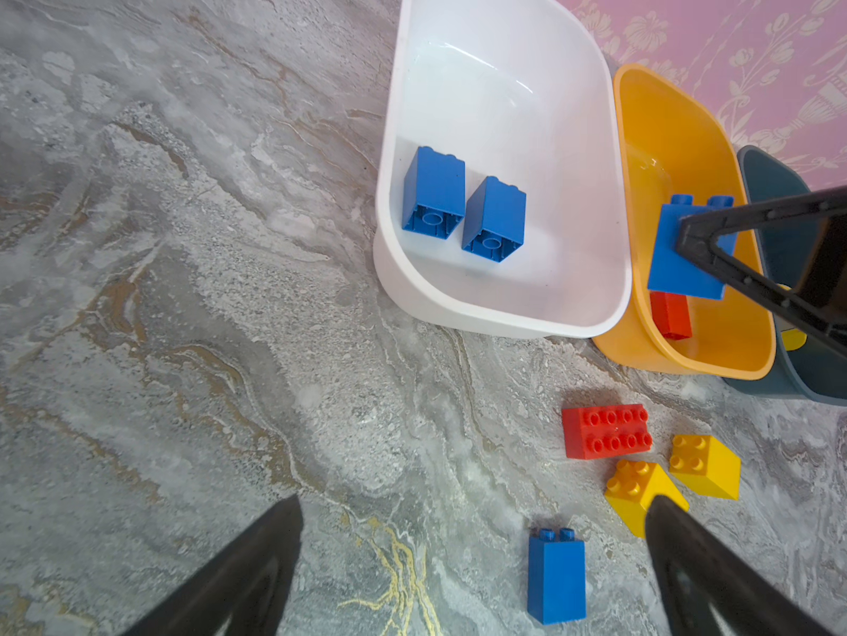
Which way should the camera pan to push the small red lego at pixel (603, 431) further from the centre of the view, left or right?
left
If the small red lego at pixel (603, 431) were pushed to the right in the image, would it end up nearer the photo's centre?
no
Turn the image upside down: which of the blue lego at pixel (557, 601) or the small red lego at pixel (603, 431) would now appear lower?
the small red lego
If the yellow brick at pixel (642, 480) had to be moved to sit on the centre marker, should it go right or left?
left
